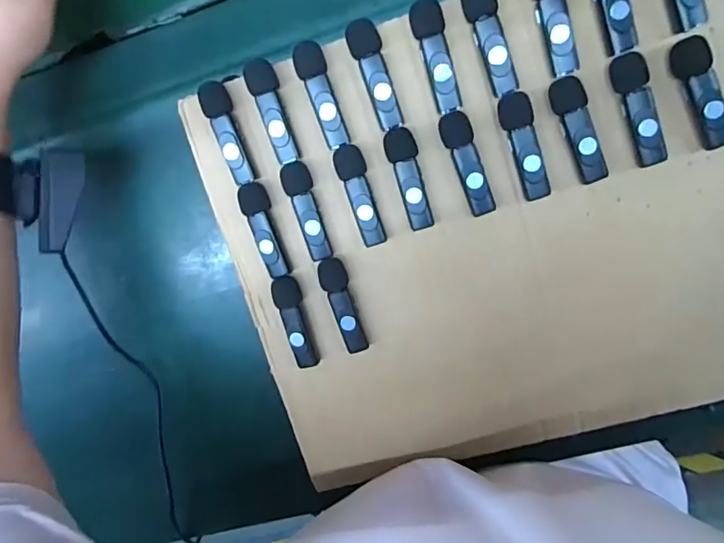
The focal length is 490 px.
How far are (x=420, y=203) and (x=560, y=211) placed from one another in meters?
0.091

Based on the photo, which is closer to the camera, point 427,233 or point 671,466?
point 427,233

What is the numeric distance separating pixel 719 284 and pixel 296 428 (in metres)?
0.300

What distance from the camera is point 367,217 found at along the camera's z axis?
1.042ft

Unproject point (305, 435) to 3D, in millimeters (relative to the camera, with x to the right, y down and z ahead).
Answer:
(-42, 121, 364)

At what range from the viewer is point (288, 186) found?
318 mm

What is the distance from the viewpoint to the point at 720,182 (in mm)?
310

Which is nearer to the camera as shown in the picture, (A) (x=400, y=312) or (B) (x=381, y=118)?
(B) (x=381, y=118)

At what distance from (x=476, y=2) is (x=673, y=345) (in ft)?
0.825

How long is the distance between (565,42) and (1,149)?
348 mm

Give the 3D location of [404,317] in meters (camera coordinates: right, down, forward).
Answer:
(0.029, 0.032, 0.344)

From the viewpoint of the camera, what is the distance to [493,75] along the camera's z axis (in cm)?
29.7

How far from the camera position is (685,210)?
0.314 meters

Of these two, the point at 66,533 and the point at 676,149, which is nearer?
the point at 66,533

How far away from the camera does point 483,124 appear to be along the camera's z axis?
0.314m

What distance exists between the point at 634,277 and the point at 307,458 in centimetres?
25.8

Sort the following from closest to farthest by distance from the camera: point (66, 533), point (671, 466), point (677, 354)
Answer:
1. point (66, 533)
2. point (677, 354)
3. point (671, 466)

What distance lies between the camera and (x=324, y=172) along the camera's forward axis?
33.0cm

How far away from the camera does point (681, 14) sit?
0.285 metres

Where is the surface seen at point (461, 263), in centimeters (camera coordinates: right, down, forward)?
(6.6, -0.5, 33.3)

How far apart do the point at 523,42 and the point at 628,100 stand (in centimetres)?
7.0

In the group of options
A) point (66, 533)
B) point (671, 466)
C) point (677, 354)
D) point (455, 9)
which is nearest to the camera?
point (66, 533)

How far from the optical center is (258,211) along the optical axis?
324 mm
